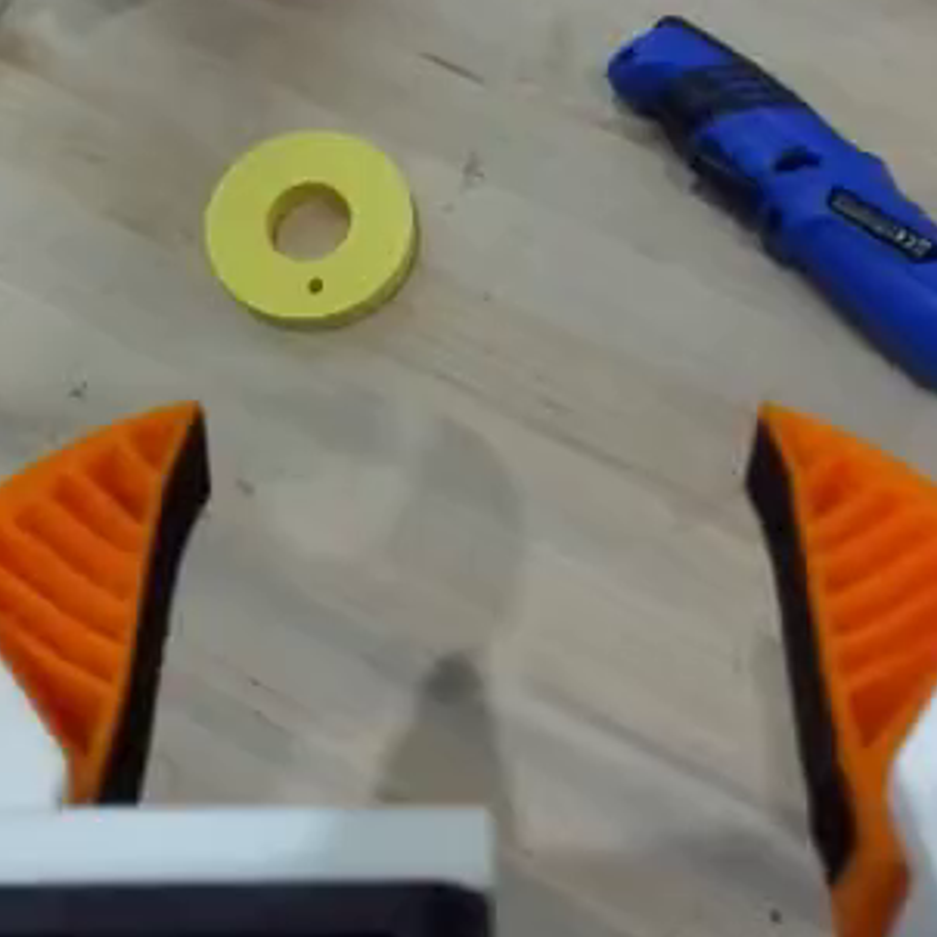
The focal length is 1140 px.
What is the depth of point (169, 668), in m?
0.440
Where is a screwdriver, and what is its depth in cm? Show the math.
Pixel: (926, 299)
Edges: (808, 273), (892, 178)
Size in the image = sqrt((892 - 808)^2 + (273 - 178)^2) = 127 px
Physical size ≈ 4.8 cm
Depth = focal length * physical size / size in the image = 1140 * 4.8 / 127 = 43.1 cm
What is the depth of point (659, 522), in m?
0.445
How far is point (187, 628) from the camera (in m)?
0.445
